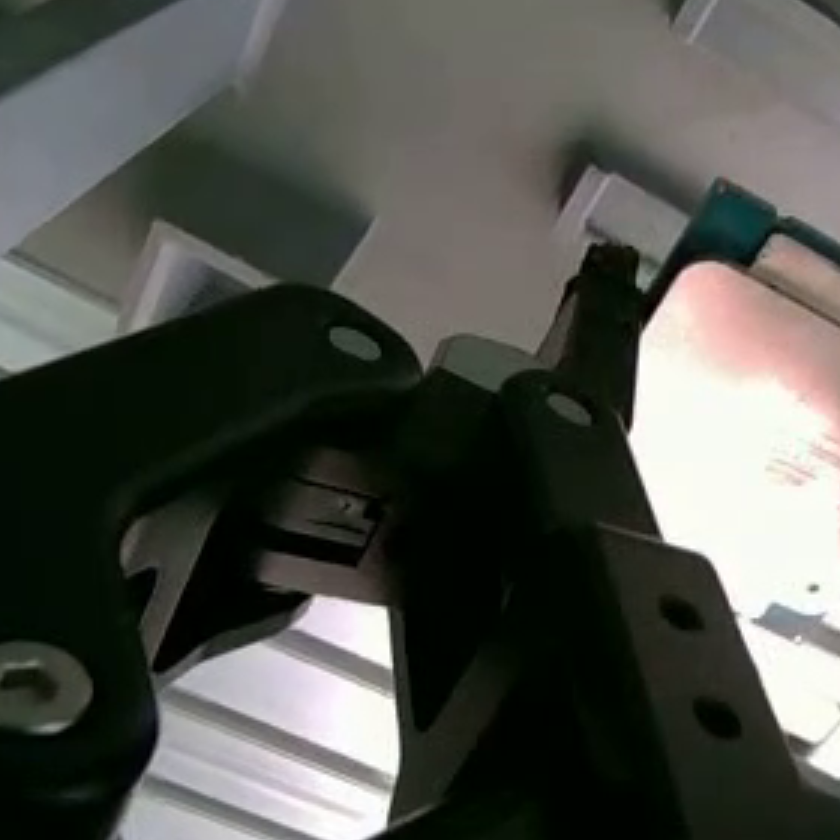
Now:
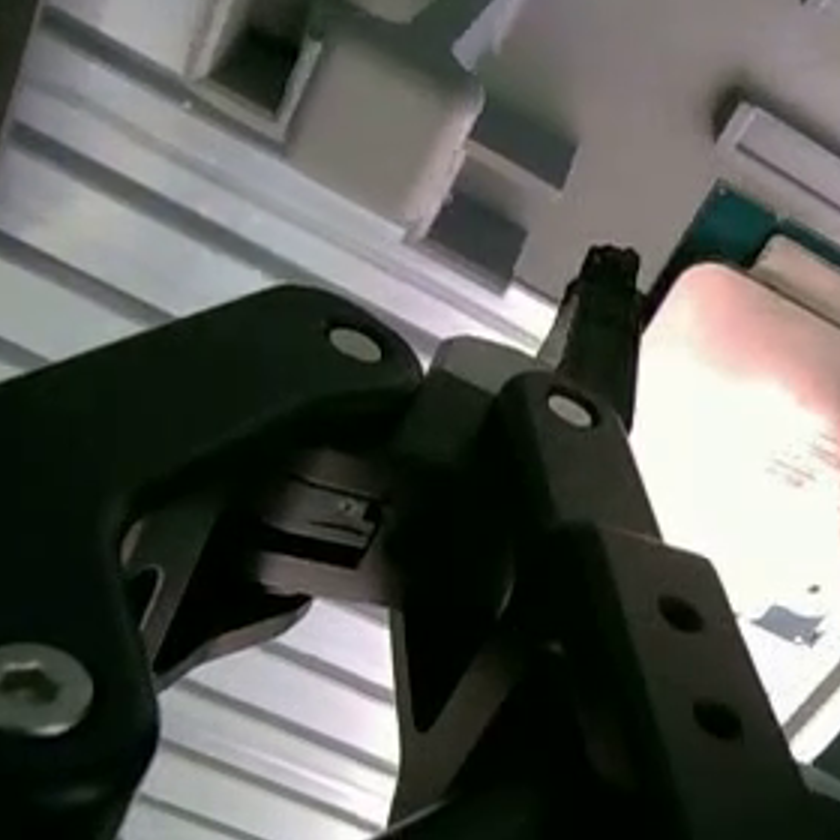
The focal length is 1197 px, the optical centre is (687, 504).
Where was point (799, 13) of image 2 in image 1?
[669, 42]
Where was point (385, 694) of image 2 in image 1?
out of view
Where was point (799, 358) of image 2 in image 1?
moved
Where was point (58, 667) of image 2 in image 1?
on the gripper
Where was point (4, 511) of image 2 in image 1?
on the gripper
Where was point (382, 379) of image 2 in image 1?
on the gripper
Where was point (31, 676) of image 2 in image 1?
on the gripper
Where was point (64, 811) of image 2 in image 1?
on the gripper
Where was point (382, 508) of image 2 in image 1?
on the gripper
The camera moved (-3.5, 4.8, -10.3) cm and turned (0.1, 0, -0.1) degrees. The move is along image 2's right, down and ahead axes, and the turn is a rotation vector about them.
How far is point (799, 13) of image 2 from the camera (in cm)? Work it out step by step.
In image 1: (669, 42)
Lens distortion: small
Without the rotation = (669, 42) rotated by (-0.1, 0, 0.1) degrees = (670, 44)
Shift in x = 670 - 799 = -129 px
Pixels from centre = 670 - 687 = -17 px
Depth = (focal length * move right - pixels from centre * move ahead) / shift = (1197 * (-3.5) - (-17) * (-10.3)) / (-129) = (-4189.5 - 175.1) / (-129) = -4364.6 / (-129) = 33.8 cm
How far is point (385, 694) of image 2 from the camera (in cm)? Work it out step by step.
In image 1: out of view, so can't triangulate
Estimated depth ≈ 50.2 cm
